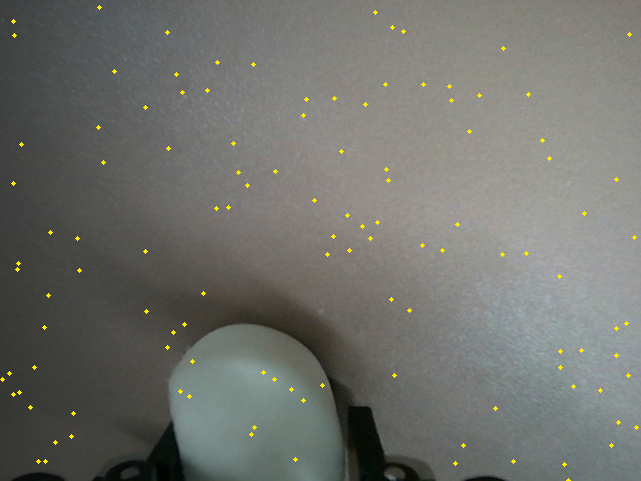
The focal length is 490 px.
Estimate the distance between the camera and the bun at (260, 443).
0.124m
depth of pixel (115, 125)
0.140m
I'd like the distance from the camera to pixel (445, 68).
0.148m
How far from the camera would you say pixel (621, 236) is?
0.159m
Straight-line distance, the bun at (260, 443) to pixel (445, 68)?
0.119m
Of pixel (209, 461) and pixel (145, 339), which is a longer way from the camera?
pixel (145, 339)
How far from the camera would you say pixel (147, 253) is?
0.145m
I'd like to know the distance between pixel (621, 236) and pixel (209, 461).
0.143m
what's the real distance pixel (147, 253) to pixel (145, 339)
0.027m
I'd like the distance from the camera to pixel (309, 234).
0.149m
